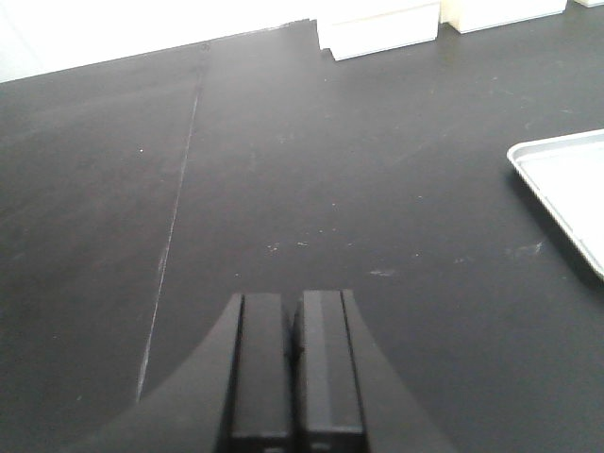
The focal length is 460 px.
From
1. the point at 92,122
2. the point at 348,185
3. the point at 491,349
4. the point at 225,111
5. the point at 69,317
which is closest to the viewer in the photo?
the point at 491,349

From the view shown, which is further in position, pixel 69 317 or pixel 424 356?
pixel 69 317

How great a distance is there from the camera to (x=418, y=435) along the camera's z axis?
67 millimetres

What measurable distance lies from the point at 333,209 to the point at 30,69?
0.659 metres

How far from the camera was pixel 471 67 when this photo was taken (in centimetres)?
49.9

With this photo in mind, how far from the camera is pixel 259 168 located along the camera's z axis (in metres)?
0.421

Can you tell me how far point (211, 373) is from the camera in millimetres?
81

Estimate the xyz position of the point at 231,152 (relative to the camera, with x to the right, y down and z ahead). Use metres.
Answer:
(-0.060, -0.053, 0.452)

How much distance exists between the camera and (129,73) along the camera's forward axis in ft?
2.286

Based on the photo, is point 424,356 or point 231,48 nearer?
point 424,356

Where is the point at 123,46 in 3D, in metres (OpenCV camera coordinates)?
(-0.276, -0.261, 0.757)

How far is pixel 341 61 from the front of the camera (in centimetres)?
58.1

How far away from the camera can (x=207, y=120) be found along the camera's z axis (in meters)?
0.519

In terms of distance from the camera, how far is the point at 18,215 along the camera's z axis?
42.8 centimetres

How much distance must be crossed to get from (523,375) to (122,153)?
418 mm

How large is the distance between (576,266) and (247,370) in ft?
0.835

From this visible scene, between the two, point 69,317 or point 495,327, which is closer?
point 495,327

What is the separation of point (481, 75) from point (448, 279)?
28.5cm

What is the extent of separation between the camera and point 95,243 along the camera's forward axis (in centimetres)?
37.3

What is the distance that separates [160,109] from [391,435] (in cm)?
55.2

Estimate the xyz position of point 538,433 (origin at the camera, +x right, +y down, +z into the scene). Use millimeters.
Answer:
(109, 101, 207)

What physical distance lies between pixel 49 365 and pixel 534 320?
0.923 ft

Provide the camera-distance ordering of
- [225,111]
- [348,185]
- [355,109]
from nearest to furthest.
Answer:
1. [348,185]
2. [355,109]
3. [225,111]
